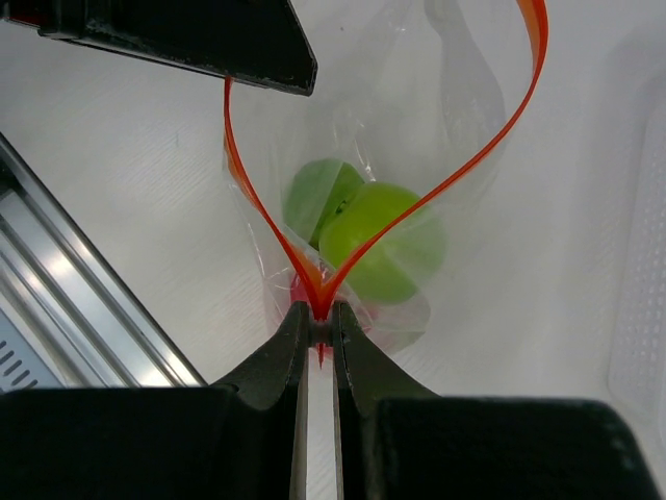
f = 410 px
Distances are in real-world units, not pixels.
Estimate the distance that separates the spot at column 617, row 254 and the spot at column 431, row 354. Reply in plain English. It comes to 0.202 m.
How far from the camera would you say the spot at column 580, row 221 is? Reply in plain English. Roughly 0.383 m from the viewpoint.
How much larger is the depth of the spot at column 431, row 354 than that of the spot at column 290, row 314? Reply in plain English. Something like 0.237 m.
